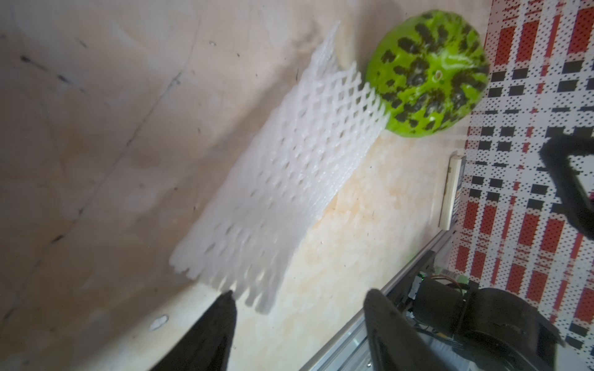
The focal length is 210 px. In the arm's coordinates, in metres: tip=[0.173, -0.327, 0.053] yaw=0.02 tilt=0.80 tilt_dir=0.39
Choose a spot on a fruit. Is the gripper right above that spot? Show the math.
Fruit: pixel (428, 68)
Where the gripper would land: (251, 262)
Offset right in the picture ≈ 0.092 m
Offset up in the picture ≈ 0.106 m
Picture right, in the arm's axes = (cos(yaw), sin(yaw)) = (cos(0.02), sin(0.02)) = (1.000, 0.020)
Picture up, in the arm's axes = (-sin(yaw), cos(yaw)) = (-0.020, 1.000)
Move = offset right · picture right + offset up · picture up = 0.092 · (1.000, 0.020) + 0.106 · (-0.020, 1.000) = (0.090, 0.108) m
Target = tip + move = (0.173, -0.327) + (0.090, 0.108) = (0.263, -0.219) m
Distance to move = √(0.090² + 0.108²) = 0.141 m
Lined up (within 0.02 m)? 0.141 ≥ 0.02, so no
